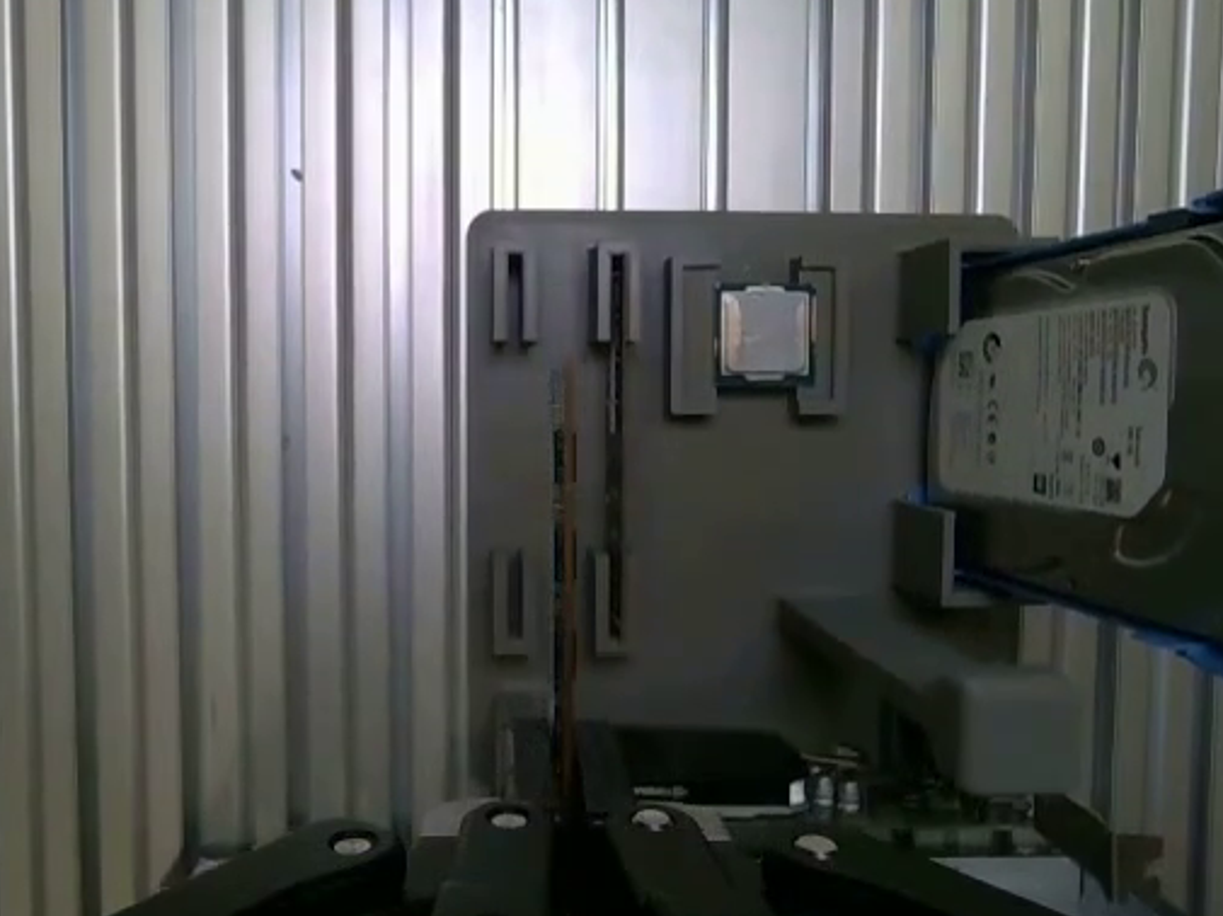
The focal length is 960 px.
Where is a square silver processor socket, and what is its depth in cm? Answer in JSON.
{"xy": [766, 323], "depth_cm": 34.1}
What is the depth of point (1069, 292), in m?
0.275
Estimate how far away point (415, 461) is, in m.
0.356
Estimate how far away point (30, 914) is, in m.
0.362
